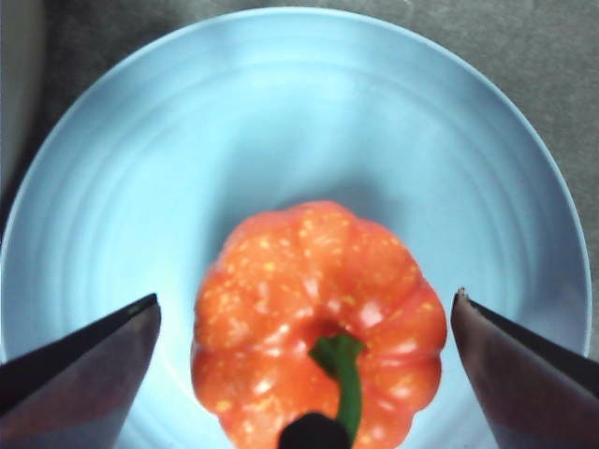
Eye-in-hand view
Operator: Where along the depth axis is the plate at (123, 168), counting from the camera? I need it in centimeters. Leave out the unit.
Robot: 16.0
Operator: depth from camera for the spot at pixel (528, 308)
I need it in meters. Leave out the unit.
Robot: 0.162
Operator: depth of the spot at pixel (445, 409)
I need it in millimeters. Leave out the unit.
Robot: 166
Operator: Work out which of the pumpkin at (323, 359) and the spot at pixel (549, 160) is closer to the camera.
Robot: pumpkin at (323, 359)
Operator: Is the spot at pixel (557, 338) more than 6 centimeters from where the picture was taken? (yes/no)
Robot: Yes.
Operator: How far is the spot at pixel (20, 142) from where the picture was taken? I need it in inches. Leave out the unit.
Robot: 5.5
